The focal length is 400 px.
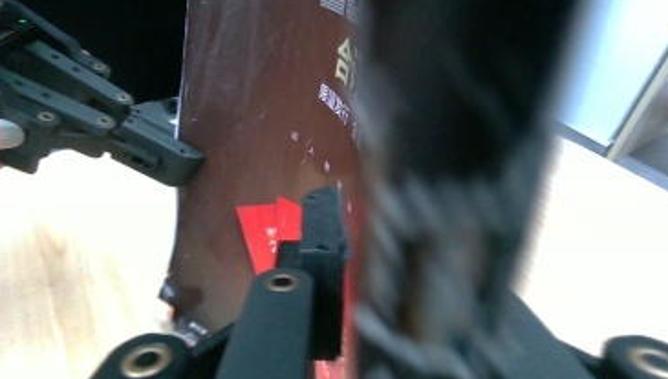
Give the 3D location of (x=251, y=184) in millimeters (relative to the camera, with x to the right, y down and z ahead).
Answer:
(-38, -2, 180)

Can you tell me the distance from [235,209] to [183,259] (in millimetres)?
61

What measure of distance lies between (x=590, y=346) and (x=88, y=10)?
52.80 inches

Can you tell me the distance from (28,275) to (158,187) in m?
0.114

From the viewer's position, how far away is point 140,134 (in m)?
0.182

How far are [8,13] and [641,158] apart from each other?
172.1 cm

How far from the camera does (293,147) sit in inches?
6.20

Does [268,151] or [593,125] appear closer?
[268,151]

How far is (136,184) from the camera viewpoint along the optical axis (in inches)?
13.62

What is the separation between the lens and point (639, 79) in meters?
1.214

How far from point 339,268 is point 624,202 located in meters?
0.373

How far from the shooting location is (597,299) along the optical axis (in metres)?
0.277

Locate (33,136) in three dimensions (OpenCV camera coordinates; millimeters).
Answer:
(-124, -22, 159)

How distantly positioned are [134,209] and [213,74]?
19.1 centimetres

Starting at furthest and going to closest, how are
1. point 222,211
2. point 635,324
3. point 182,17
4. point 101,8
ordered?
point 182,17 → point 101,8 → point 635,324 → point 222,211

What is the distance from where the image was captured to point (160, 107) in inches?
57.64

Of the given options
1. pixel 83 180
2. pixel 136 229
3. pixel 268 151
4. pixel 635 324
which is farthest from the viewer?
pixel 83 180

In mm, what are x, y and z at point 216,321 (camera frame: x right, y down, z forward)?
(-65, 73, 216)

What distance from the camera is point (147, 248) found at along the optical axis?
0.292m

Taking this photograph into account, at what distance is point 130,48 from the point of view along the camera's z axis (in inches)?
48.15

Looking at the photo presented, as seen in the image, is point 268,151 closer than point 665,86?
Yes

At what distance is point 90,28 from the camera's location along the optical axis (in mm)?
1126

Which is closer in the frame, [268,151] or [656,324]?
[268,151]
